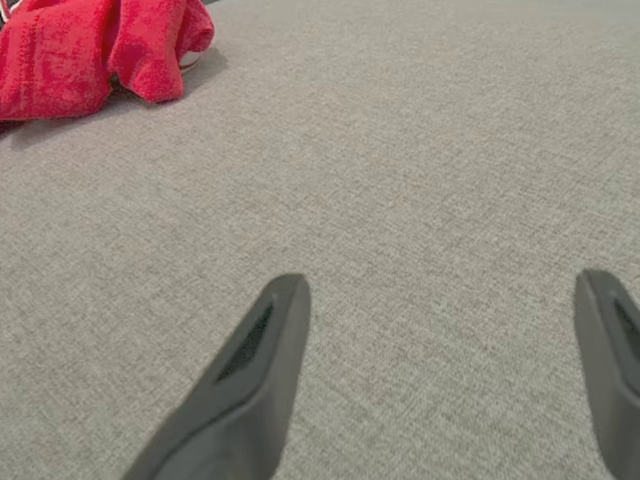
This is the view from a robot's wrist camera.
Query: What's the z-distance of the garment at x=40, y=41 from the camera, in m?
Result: 0.349 m
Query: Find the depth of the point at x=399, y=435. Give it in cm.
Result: 16.7 cm
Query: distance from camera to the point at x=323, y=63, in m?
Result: 0.365 m
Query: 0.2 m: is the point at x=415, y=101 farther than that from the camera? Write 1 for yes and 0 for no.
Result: 1
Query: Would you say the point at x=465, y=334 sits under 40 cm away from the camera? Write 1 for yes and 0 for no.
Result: 1
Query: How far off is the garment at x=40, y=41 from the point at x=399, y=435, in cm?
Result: 28.5 cm
